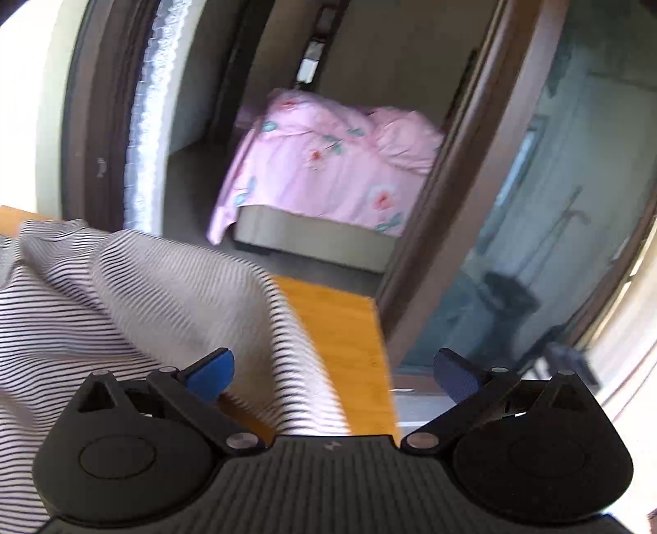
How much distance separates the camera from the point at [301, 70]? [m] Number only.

3.286

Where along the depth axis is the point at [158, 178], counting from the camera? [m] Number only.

0.693

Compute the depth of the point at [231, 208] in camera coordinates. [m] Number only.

1.060

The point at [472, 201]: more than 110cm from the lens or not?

no

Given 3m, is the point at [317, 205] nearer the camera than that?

yes

